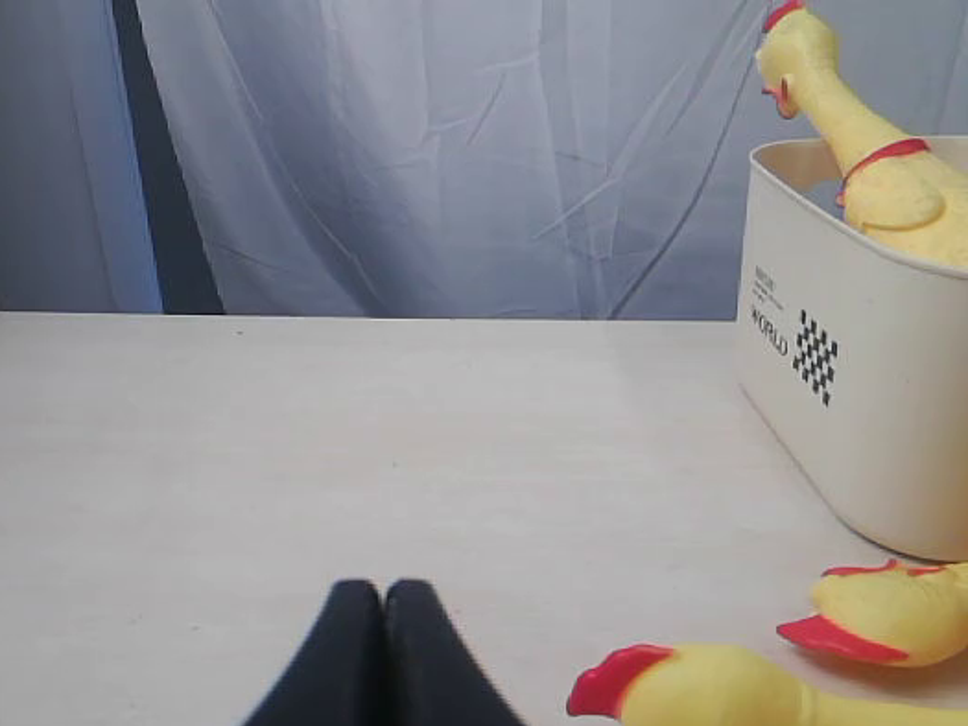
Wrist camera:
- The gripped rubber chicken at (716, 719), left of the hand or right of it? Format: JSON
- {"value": "right"}
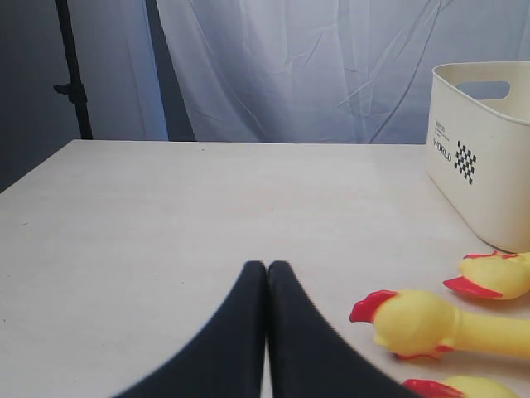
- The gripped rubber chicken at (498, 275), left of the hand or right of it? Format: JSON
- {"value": "right"}
